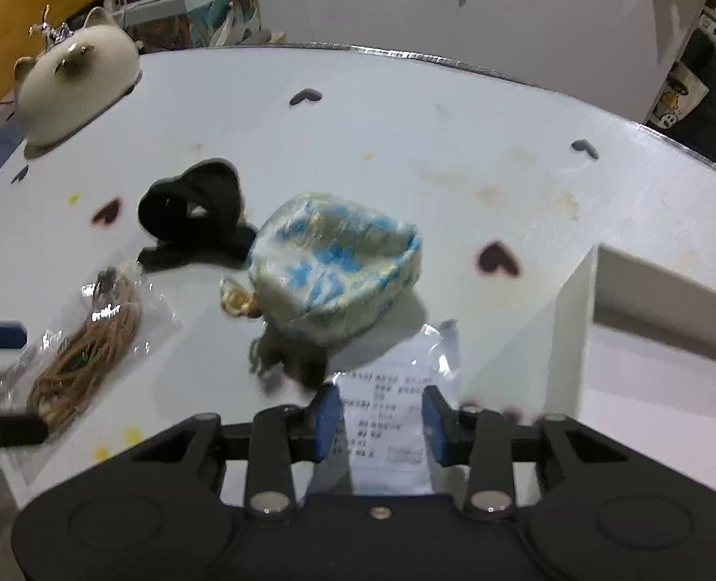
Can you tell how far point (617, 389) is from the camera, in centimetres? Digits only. 17.3
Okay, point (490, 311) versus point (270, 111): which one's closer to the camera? point (490, 311)
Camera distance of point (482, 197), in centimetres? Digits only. 24.8
